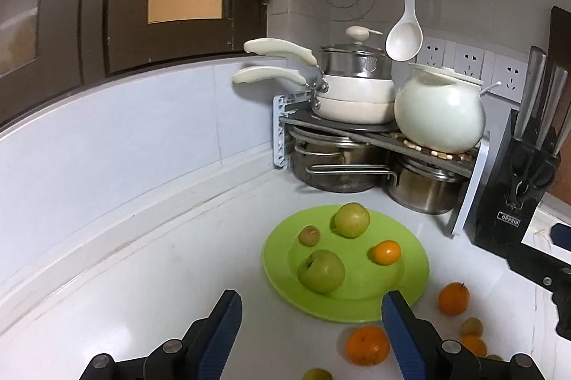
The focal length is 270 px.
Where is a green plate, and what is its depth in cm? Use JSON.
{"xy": [356, 300], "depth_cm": 29.5}
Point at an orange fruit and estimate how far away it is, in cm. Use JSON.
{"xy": [369, 343], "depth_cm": 22.4}
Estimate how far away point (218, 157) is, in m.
0.472
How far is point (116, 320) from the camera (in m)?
0.250
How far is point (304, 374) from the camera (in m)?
0.215
